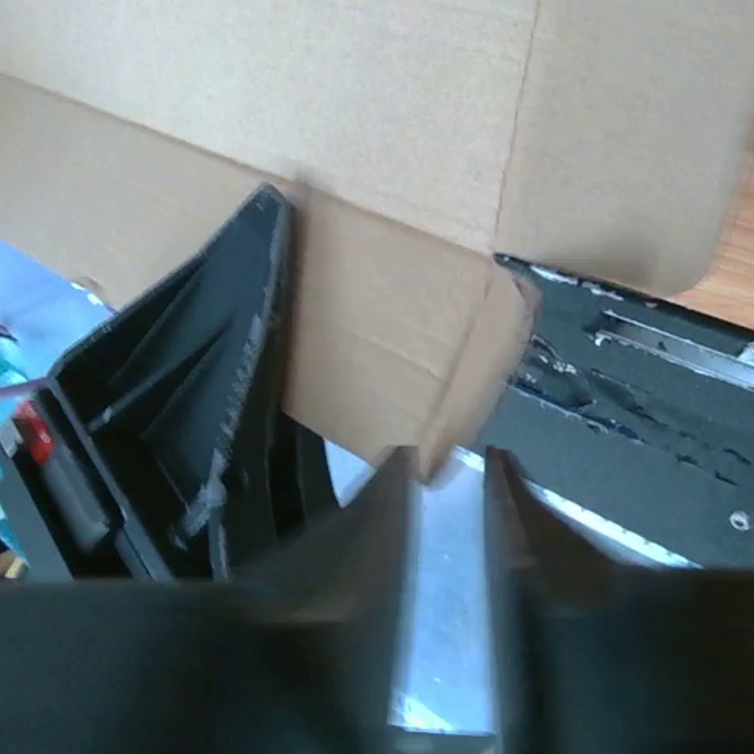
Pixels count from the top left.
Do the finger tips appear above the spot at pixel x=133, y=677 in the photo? yes
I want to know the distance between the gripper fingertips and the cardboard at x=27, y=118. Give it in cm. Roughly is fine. 22 cm
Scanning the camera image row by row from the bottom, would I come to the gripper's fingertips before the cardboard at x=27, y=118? yes
